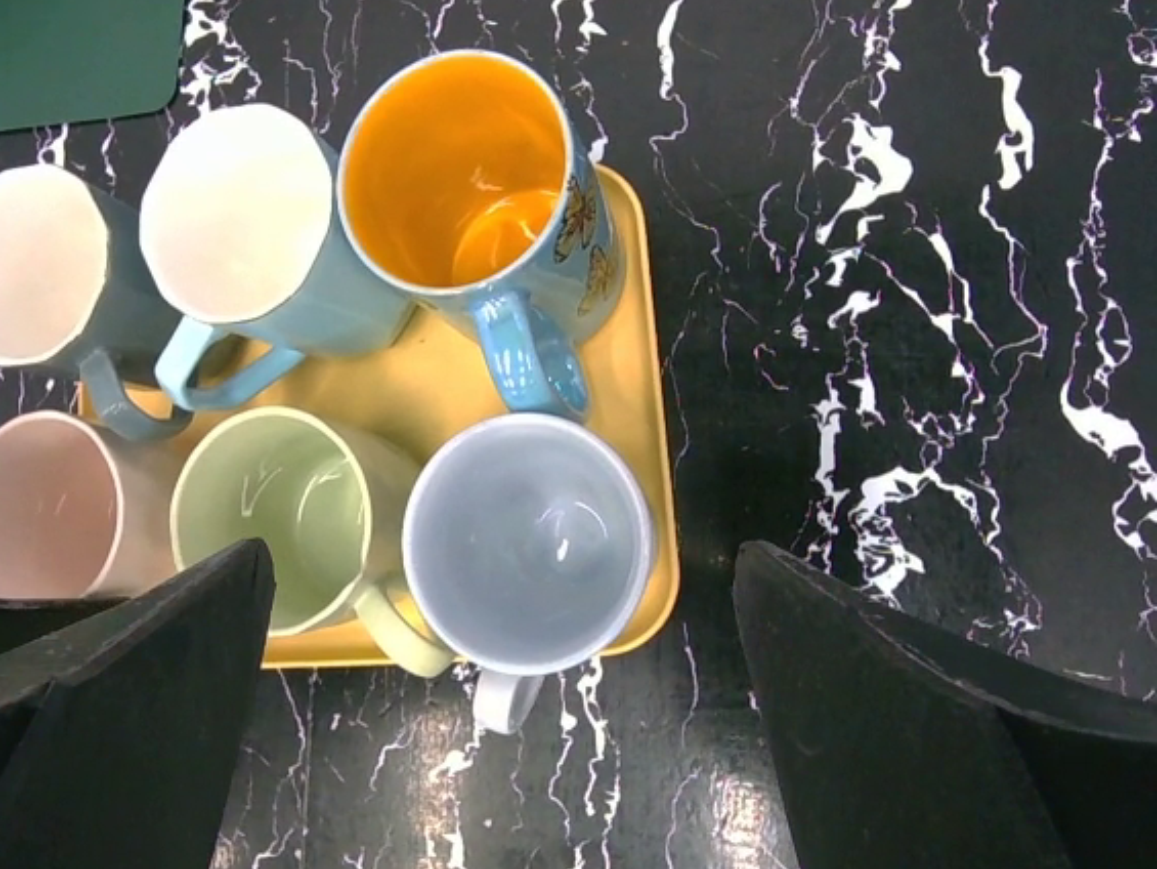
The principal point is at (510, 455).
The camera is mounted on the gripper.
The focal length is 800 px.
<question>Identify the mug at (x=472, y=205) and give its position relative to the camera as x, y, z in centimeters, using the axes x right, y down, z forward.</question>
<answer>(-1.7, -11.2, 36.1)</answer>
